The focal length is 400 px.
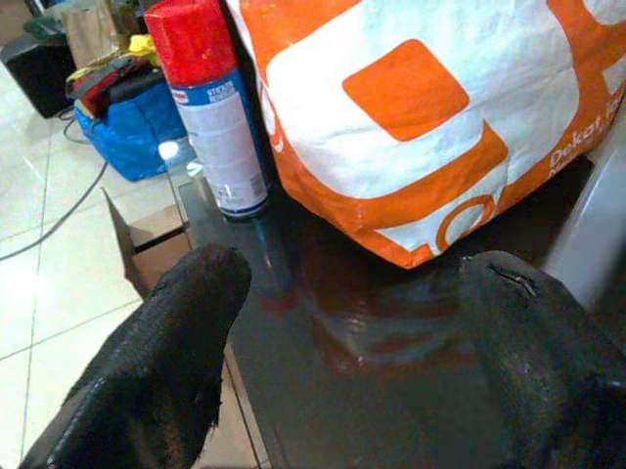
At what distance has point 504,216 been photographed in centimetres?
37.5

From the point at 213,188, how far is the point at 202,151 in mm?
49

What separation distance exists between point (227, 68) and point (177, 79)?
0.136 ft

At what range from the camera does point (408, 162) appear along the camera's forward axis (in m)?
0.274

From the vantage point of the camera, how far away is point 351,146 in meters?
0.268

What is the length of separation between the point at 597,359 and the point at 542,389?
0.034 feet

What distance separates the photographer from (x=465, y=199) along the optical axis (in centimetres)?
30.7

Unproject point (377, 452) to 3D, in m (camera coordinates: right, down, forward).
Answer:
(0.042, 0.143, 0.265)

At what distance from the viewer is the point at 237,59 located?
13.20 inches

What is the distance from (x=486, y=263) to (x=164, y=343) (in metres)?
0.069

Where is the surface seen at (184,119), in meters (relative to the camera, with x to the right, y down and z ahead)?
(-0.117, -0.106, 0.354)

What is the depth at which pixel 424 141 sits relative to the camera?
264 mm

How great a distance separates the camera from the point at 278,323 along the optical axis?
1.130ft

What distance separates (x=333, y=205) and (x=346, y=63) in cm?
11.9

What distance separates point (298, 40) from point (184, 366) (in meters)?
0.217

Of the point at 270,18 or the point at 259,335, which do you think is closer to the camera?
the point at 270,18

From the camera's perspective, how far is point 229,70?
33.0 cm

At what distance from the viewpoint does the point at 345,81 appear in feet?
0.778

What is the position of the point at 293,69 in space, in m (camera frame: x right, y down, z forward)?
(-0.013, -0.106, 0.248)

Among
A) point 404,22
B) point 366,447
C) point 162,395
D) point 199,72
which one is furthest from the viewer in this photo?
point 199,72

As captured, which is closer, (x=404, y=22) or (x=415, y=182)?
(x=404, y=22)

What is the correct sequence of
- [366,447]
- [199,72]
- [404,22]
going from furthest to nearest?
[199,72] → [366,447] → [404,22]

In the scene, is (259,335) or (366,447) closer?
(366,447)
